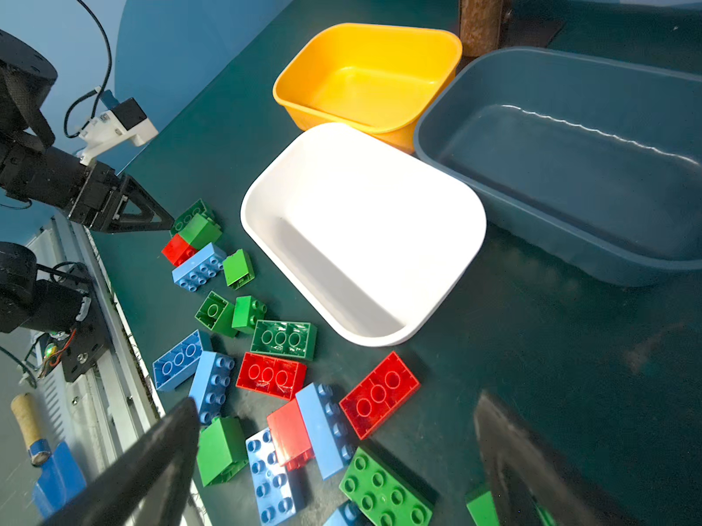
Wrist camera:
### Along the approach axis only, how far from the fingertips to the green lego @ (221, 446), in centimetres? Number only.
9.7

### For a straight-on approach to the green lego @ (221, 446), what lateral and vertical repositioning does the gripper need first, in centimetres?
left: 9.5, then down: 18.3

